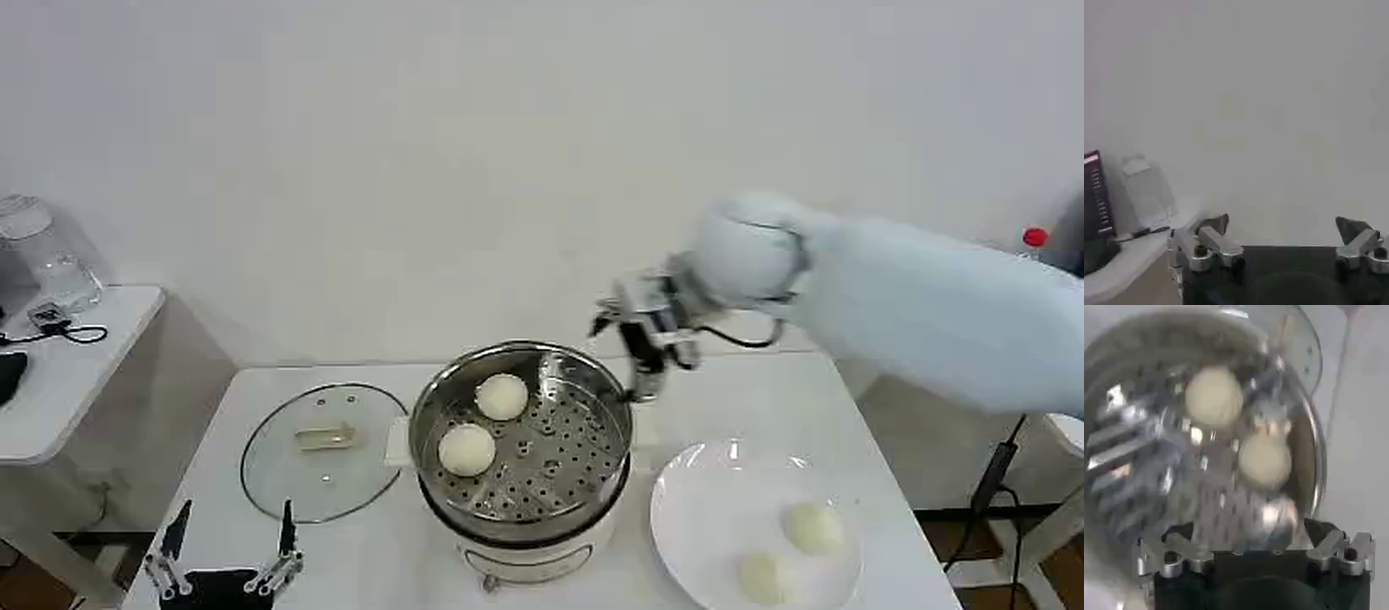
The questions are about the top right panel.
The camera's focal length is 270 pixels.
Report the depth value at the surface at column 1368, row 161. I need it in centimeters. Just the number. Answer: 63.5
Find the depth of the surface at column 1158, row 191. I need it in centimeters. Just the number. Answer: 81.1
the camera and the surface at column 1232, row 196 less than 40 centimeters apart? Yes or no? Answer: no
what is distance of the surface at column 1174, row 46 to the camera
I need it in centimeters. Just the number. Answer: 74.6
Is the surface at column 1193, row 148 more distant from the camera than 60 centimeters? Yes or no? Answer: yes
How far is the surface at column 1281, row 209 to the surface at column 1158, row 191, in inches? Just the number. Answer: 14.0
